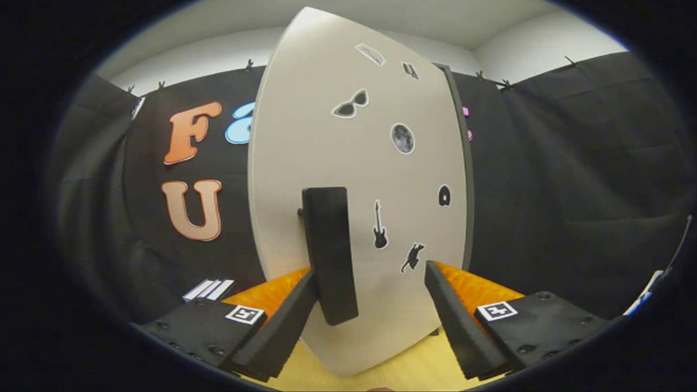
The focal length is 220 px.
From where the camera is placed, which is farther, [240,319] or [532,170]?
[532,170]

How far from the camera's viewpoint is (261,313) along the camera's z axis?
0.261ft

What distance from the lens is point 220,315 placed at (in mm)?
71

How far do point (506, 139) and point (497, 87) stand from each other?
371 millimetres

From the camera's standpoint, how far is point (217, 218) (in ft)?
2.38

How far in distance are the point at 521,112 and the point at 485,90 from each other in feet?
0.78

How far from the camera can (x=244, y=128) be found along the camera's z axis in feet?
2.42

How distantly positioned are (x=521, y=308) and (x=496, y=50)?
7.547ft

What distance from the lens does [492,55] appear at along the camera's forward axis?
1311 mm

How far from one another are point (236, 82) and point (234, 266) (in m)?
0.84

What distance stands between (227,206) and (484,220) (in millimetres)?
1043

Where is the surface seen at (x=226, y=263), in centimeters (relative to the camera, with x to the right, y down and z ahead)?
(-46.9, 29.4, 72.5)

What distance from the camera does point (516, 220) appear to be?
85.3 centimetres

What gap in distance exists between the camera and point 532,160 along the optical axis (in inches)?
32.29

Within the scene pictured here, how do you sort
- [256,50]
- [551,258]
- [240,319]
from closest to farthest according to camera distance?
[240,319], [551,258], [256,50]

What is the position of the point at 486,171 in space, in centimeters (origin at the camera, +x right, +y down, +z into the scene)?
(61.4, -12.7, 85.7)

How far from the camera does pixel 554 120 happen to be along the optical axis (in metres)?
0.67

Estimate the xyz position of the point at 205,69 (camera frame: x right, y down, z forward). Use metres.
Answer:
(-1.015, -0.965, 1.040)

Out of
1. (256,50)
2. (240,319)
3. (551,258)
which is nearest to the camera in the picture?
(240,319)

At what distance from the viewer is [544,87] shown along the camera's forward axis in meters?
0.65

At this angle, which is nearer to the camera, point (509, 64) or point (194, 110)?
point (194, 110)

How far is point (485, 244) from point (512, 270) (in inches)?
10.82
